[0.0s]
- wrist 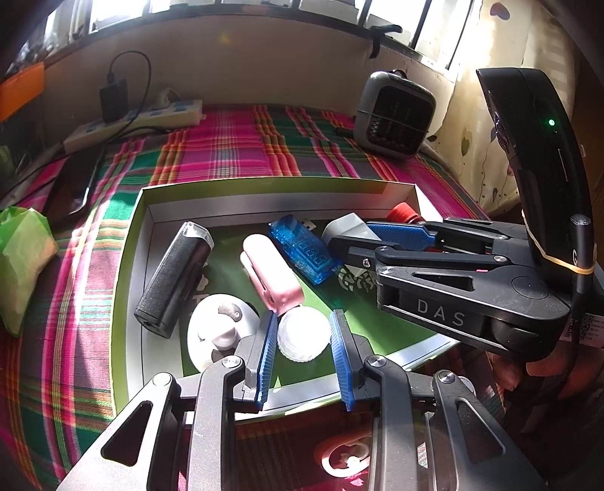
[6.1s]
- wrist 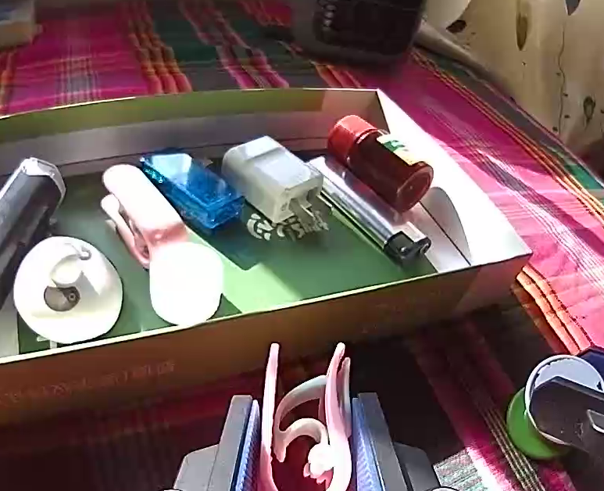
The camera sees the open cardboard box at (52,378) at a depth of 5 in.
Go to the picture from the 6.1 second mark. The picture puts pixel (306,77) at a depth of 15 in.
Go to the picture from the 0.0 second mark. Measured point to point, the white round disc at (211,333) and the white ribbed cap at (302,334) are 2 in apart.
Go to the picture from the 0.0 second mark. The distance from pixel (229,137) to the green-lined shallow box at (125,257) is 9 in.
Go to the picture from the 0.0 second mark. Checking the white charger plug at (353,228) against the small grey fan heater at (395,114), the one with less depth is the white charger plug.
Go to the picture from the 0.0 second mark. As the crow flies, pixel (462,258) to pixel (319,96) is 18 in.
